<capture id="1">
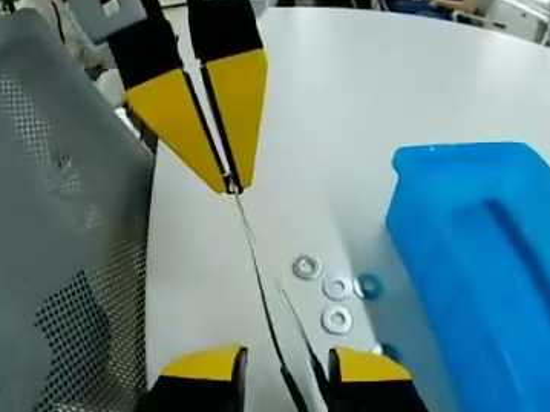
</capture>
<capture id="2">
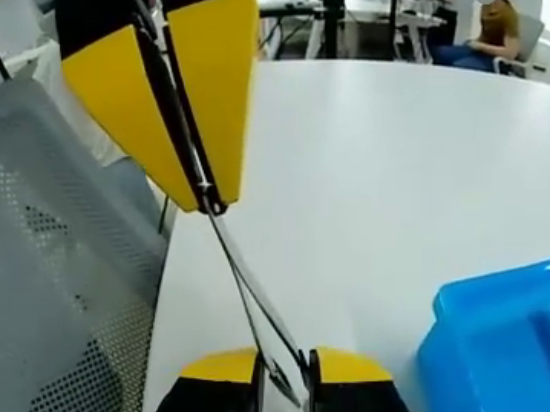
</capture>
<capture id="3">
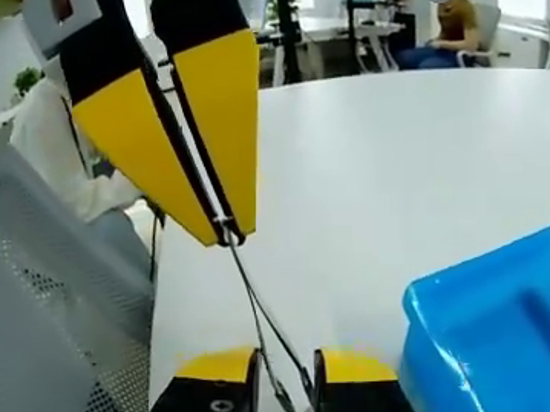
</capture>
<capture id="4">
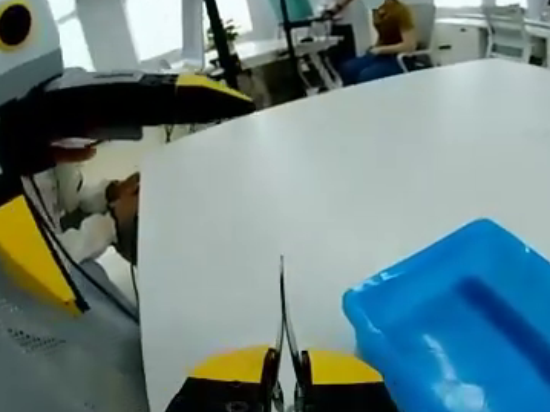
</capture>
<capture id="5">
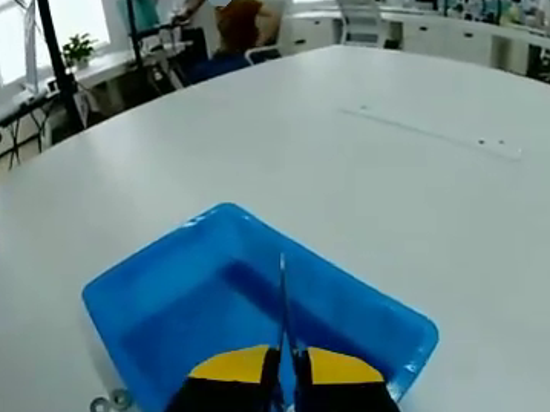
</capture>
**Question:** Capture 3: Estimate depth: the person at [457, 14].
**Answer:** about 157.2 cm

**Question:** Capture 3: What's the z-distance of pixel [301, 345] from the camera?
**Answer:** about 17.7 cm

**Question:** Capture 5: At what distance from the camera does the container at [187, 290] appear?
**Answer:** about 22.6 cm

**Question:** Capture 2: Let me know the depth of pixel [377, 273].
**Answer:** about 20.1 cm

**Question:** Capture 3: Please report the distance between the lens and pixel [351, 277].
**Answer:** about 21.3 cm

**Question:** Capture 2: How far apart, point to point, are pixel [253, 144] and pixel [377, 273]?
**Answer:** about 19.4 cm

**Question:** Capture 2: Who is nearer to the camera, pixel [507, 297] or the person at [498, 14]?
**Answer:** pixel [507, 297]

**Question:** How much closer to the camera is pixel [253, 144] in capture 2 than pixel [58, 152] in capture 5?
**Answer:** 21.0 cm

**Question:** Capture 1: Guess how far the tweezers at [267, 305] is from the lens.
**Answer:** about 16.2 cm

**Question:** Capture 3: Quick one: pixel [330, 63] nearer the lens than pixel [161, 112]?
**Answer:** no

